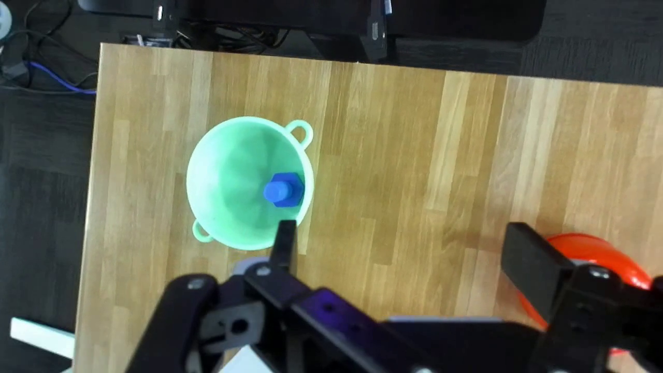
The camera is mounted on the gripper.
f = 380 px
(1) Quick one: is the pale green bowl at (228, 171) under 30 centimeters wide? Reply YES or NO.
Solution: YES.
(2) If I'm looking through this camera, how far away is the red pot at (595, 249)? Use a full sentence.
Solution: From the lens, the red pot at (595, 249) is about 36.5 centimeters away.
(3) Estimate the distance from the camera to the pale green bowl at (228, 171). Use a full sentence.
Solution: The distance between the lens and the pale green bowl at (228, 171) is 49.6 centimeters.
